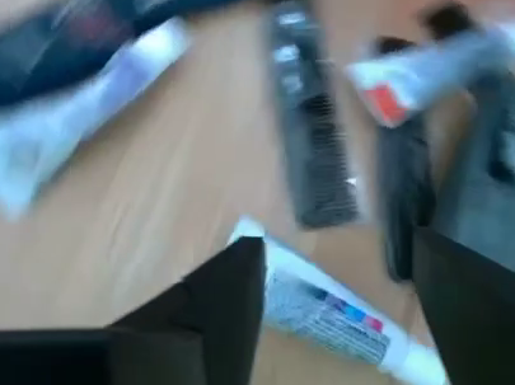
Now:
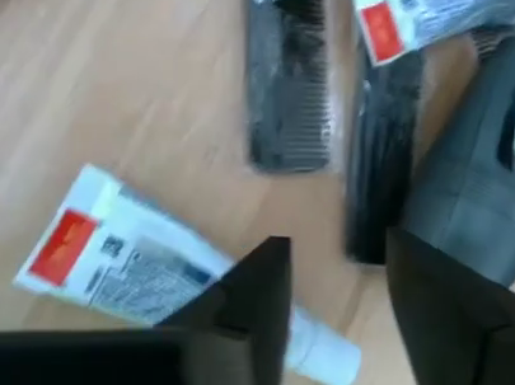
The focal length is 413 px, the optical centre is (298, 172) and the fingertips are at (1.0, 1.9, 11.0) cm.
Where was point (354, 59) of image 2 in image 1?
[369, 135]
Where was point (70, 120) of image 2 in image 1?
[176, 208]
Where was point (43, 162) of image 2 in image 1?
[162, 240]
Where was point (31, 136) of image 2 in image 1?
[153, 221]
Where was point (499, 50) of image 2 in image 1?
[487, 93]
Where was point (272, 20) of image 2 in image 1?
[298, 118]
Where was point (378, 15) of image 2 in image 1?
[379, 91]
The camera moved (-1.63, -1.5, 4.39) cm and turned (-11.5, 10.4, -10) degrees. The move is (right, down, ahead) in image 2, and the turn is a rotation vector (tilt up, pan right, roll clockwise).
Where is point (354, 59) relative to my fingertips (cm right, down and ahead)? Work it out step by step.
Same point in image 1: (369, 135)
Lens distortion: small
Corrected for the turn = (369, 135) rotated by (11.5, -10.4, 10) degrees = (307, 57)
Shift in x = 307 - 354 = -47 px
Pixels from centre = 307 - 298 = 9 px
Depth = (focal length × move right - pixels from centre × move ahead) / shift = (413 × (-1.63) - 9 × 4.39) / (-47) = (-673.19 - 39.51) / (-47) = -712.7 / (-47) = 15.2 cm
Right of the camera = (x - centre x) × depth / focal length = (354 - 298) × 15.2 / 413 = 2.1 cm
Down from the camera = (y - centre y) × depth / focal length = (59 - 172) × 15.2 / 413 = -4.2 cm
Offset = (right, down, depth) - fingertips = (2.1, -4.2, 15.2) - (1.0, 1.9, 11.0) = (1.1, -6.1, 4.2) cm
If I closed now, would that point be between the fingertips? no
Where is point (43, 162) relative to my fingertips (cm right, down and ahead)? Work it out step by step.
Same point in image 1: (162, 240)
Lens distortion: small
Corrected for the turn = (162, 240) rotated by (11.5, -10.4, 10) degrees = (71, 125)
Shift in y = 125 - 162 = -37 px
Pixels from centre = 125 - 172 = -47 px
Depth = (focal length × move down - pixels from centre × move ahead) / shift = (413 × (-1.5) - (-47) × 4.39) / (-37) = (-619.5 - (-206.33)) / (-37) = -413.17 / (-37) = 11.2 cm
Right of the camera = (x - centre x) × depth / focal length = (43 - 298) × 11.2 / 413 = -6.9 cm
Down from the camera = (y - centre y) × depth / focal length = (162 - 172) × 11.2 / 413 = -0.3 cm
Offset = (right, down, depth) - fingertips = (-6.9, -0.3, 11.2) - (1.0, 1.9, 11.0) = (-7.9, -2.2, 0.2) cm
If I closed now, would that point be between the fingertips? no
